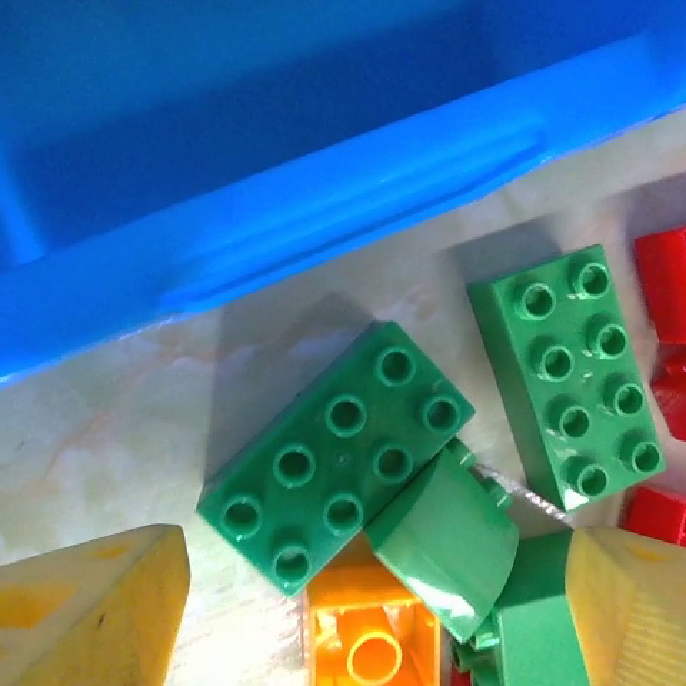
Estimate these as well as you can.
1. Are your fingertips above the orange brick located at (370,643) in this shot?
Yes.
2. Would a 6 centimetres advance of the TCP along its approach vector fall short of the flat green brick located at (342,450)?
No.
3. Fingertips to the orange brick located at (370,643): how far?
That's about 59 millimetres.
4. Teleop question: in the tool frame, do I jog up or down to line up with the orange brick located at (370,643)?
The gripper should go down.
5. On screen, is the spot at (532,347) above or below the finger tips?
The spot at (532,347) appears above the finger tips in the camera image.
